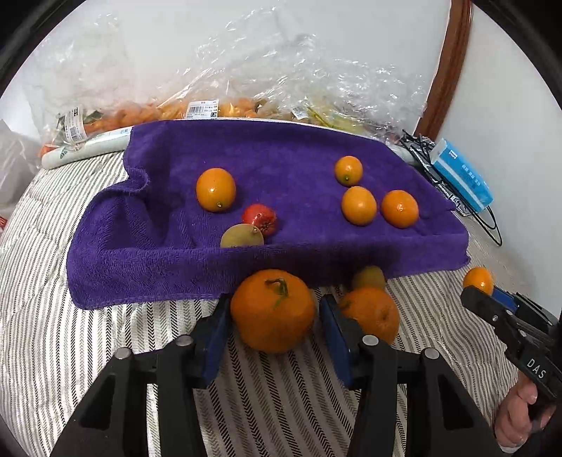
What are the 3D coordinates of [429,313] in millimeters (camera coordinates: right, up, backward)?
(129, -58, -144)

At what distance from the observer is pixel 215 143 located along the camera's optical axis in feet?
0.754

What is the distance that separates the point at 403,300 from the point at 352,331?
0.097 meters

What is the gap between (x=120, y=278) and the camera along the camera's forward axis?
0.094 metres

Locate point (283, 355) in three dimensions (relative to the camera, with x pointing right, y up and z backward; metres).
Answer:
(0.003, -0.063, -0.111)

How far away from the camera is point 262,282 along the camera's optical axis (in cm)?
10.2

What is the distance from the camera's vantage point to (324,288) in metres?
0.143

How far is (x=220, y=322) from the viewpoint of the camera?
9.0 centimetres

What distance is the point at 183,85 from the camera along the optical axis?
26.4 centimetres

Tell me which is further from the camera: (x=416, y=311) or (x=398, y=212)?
(x=398, y=212)

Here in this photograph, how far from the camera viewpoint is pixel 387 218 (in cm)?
19.7

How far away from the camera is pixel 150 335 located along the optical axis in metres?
0.102

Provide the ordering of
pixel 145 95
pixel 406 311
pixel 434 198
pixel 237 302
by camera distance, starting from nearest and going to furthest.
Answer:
pixel 237 302 → pixel 406 311 → pixel 434 198 → pixel 145 95

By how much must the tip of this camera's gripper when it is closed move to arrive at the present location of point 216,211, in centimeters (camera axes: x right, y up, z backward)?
(-4.8, 6.0, -3.2)

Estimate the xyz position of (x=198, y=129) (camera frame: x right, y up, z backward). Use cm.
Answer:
(-9.4, 13.6, -22.0)

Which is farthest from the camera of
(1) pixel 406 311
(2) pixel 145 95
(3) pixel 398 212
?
(2) pixel 145 95

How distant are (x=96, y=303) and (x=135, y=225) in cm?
5.8

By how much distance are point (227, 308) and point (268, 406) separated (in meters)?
0.058

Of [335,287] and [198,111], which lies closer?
[335,287]

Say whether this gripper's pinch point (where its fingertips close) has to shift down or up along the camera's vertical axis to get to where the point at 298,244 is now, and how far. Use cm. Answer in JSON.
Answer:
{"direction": "up", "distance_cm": 3.5}

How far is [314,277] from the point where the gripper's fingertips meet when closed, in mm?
27

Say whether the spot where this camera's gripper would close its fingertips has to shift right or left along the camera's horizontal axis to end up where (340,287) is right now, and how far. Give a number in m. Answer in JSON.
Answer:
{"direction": "right", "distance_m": 0.045}

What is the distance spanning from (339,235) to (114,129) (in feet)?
1.127

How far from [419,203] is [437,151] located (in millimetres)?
220

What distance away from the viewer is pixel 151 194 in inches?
5.33

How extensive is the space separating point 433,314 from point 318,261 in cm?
12.3

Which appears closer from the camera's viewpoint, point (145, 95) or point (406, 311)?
point (406, 311)
